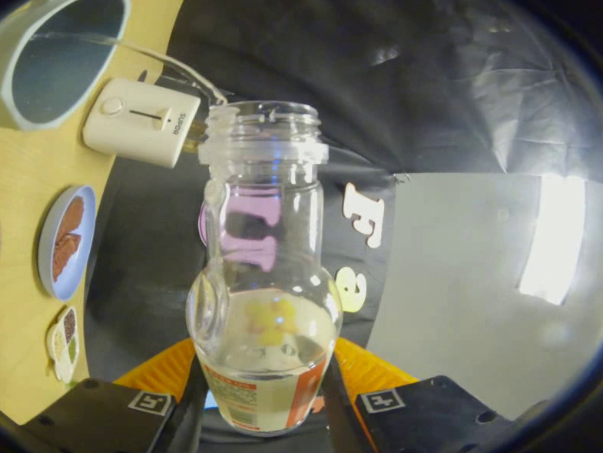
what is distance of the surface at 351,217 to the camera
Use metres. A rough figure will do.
That's 1.26 metres.
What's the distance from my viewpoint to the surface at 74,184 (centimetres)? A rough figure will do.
27 centimetres.
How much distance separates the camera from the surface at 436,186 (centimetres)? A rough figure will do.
It's about 164 centimetres away.
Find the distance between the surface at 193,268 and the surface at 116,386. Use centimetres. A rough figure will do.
It's about 78 centimetres.
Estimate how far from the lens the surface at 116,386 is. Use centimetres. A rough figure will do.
I'd estimate 6 centimetres.
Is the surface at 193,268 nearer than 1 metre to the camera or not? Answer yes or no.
yes
